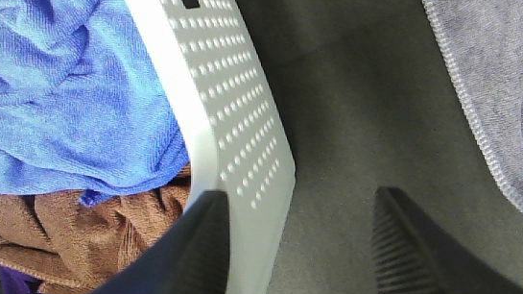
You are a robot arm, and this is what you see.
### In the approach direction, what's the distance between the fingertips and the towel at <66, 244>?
Around 12.6 centimetres.

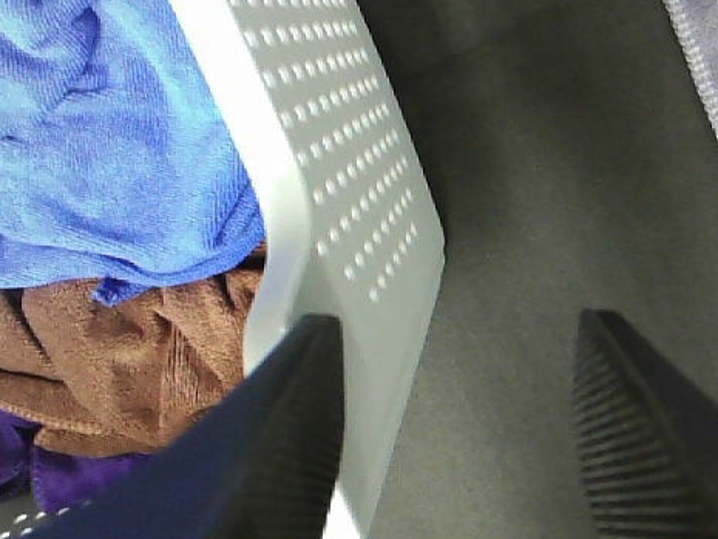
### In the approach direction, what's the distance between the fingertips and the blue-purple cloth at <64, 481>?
Around 13.5 centimetres.

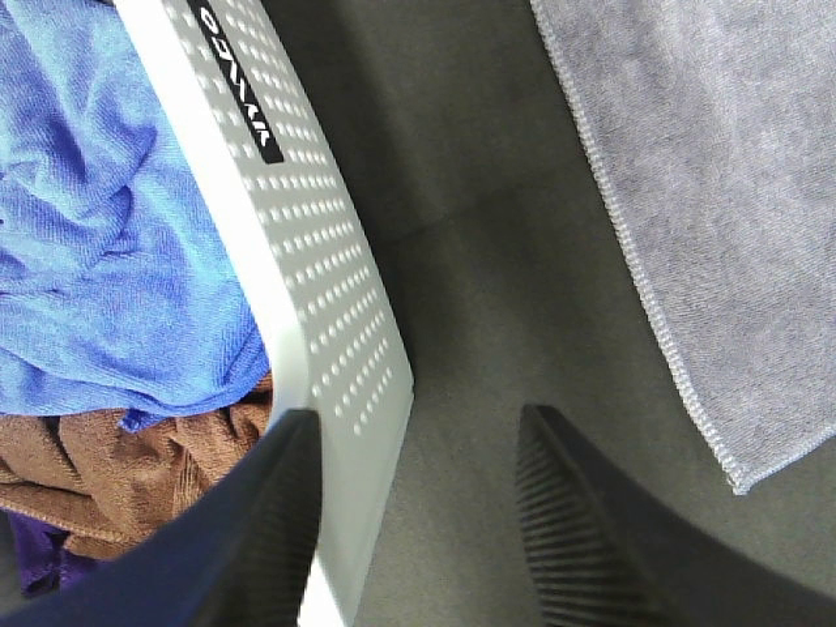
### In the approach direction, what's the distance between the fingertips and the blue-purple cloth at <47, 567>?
Around 15.2 centimetres.

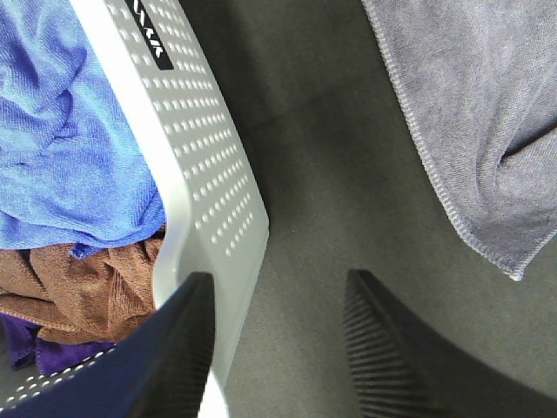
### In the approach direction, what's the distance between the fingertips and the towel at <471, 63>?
Around 18.4 centimetres.

